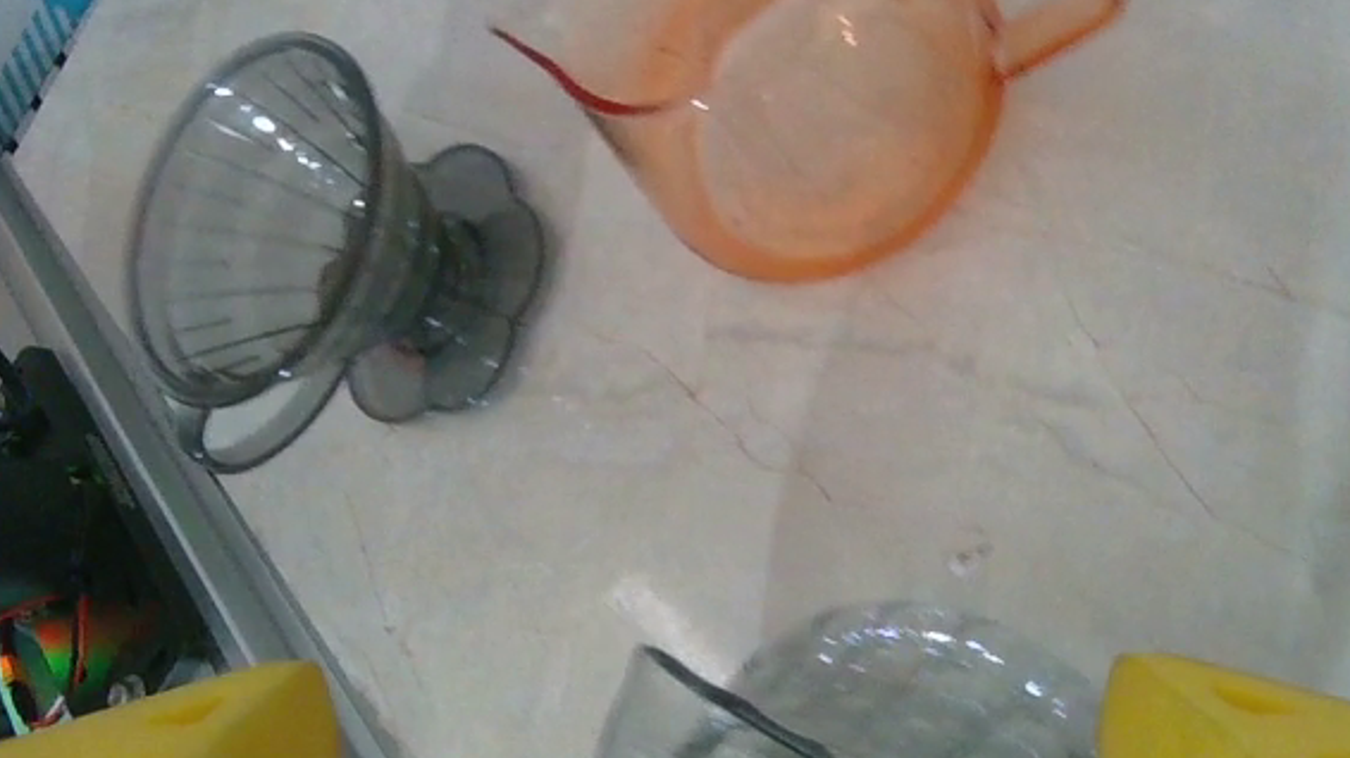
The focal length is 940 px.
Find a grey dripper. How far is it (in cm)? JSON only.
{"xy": [304, 234], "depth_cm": 30.3}
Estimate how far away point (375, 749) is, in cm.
30.0
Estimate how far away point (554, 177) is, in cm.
31.1
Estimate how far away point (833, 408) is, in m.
0.25
